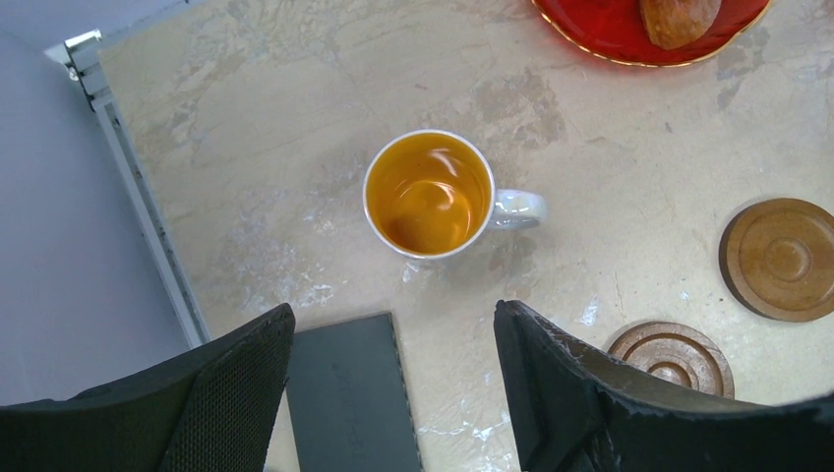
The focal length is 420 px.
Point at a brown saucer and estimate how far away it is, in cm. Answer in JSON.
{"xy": [664, 348], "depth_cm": 36.6}
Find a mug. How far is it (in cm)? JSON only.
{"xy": [433, 201], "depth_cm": 39.1}
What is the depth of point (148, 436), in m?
0.06
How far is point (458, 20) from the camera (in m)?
0.42
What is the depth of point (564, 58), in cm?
40.8
